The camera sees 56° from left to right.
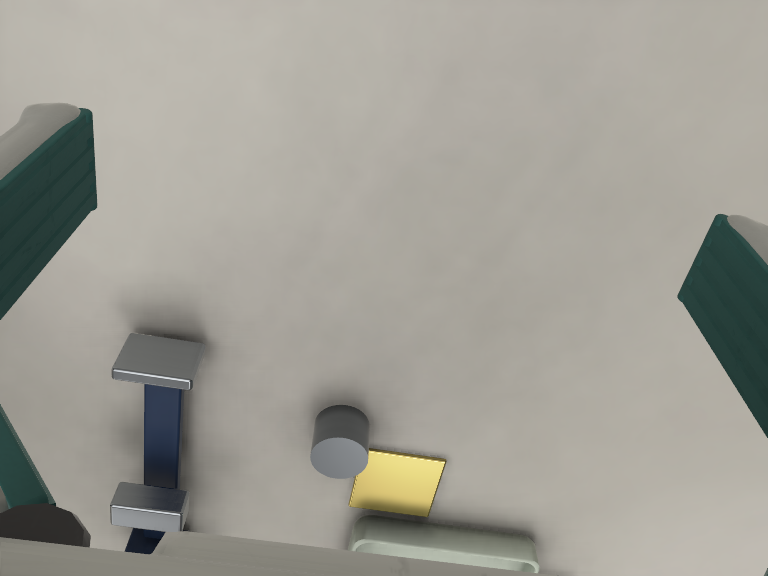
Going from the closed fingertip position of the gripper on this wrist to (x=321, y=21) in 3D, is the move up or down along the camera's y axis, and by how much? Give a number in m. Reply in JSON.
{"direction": "up", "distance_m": 0.090}

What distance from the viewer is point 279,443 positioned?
42.7 centimetres

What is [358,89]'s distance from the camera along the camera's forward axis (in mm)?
311

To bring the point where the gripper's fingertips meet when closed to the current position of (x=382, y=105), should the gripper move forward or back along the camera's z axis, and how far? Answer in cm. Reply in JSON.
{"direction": "forward", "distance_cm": 14.3}

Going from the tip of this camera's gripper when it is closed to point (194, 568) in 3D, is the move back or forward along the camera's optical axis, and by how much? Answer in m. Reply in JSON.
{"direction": "back", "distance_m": 0.120}

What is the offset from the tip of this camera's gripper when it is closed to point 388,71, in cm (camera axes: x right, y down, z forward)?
(-0.3, -7.3, 13.5)

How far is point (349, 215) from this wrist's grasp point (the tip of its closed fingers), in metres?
0.175

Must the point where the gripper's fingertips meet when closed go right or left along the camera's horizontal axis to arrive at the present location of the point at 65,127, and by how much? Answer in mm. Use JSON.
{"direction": "left", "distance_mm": 71}

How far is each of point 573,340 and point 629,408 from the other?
6.2 cm

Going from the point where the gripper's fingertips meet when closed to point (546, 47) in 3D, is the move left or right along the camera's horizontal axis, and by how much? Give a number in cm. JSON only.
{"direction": "right", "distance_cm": 6.3}

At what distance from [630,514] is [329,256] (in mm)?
264

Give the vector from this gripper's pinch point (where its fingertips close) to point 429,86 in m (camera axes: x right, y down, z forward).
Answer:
(0.014, -0.068, 0.138)

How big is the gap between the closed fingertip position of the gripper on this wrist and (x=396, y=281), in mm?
193

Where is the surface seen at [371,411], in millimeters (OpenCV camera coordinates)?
(-7, 71, 412)

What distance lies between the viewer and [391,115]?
12.48 inches

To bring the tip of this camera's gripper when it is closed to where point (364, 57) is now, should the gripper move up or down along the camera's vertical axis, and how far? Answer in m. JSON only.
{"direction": "up", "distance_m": 0.078}

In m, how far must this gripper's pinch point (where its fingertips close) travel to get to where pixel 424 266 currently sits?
0.188

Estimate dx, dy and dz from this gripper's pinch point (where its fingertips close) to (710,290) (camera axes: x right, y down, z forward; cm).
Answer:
(7.1, 2.0, -0.4)

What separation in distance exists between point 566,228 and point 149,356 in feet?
0.710

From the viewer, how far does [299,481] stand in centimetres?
44.4
